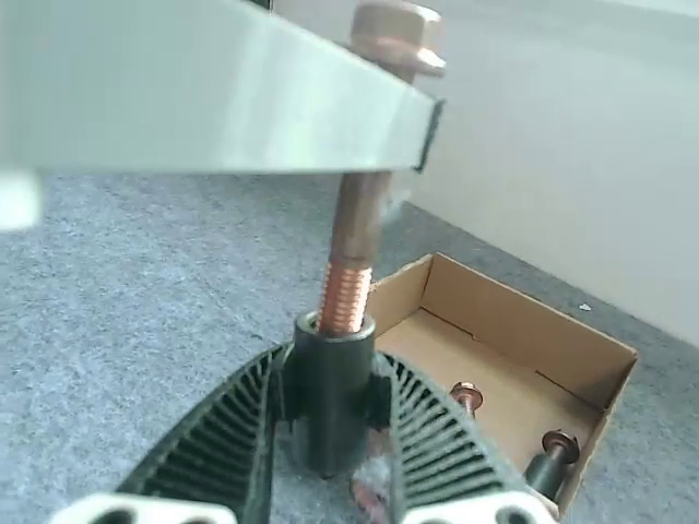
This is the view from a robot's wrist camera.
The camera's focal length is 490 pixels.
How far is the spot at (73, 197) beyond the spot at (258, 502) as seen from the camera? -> 40.1 centimeters
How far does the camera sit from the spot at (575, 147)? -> 44.9 centimeters
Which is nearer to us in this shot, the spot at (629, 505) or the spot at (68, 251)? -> the spot at (629, 505)
